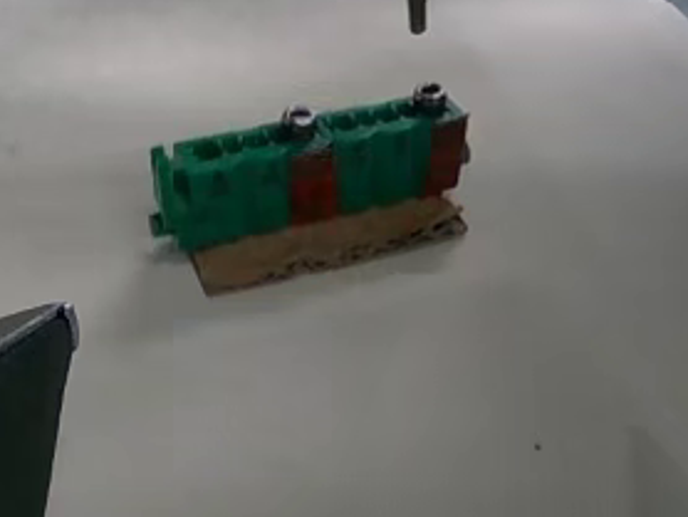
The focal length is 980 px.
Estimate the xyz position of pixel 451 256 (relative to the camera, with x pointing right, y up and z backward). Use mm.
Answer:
(17, 0, -158)

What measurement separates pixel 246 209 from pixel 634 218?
68 millimetres

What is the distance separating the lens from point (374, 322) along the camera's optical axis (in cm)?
14.6

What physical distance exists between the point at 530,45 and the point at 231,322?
0.11m

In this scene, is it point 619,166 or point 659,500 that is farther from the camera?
point 619,166

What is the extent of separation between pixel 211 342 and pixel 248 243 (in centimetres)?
1.6

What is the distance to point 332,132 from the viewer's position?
0.474 ft

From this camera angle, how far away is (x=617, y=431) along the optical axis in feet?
0.42

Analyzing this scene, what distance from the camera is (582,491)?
0.399 ft

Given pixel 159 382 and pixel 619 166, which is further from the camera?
pixel 619 166

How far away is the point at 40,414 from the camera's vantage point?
89 millimetres

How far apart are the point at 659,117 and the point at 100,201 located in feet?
0.36

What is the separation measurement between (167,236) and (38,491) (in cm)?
7.7

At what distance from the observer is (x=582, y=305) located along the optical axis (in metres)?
0.15

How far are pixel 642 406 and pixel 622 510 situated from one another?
0.061 feet

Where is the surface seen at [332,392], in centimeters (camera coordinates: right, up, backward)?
(-0.2, -1.9, -13.5)

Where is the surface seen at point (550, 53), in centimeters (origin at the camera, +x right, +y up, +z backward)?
(4.5, 4.4, -21.2)

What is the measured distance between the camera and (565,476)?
12.3 centimetres

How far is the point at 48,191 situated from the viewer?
0.17m

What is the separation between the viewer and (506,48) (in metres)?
0.21
